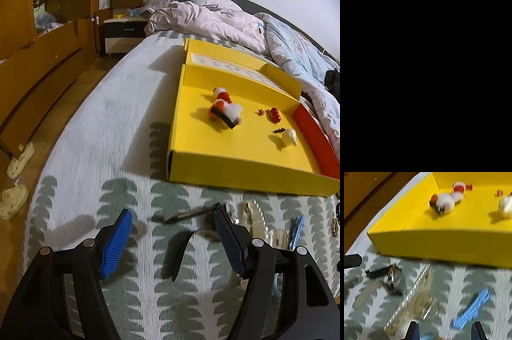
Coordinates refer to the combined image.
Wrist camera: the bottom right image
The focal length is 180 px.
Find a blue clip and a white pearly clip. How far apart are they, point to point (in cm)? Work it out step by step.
Blue clip: at (472, 308), depth ≈ 20.3 cm
White pearly clip: at (507, 207), depth ≈ 23.9 cm
Difference across the image ≈ 15.4 cm
Depth difference = 23.9 − 20.3 = 3.6 cm
Total distance = √(difference across the image² + depth difference²) = √(15.4² + 3.6²) = 15.8 cm
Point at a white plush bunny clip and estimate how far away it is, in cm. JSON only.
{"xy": [445, 201], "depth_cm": 31.3}
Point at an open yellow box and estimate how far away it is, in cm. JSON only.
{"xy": [475, 249], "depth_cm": 21.1}
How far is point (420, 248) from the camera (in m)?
0.257
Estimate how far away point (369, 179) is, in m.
0.912
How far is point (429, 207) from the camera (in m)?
0.378
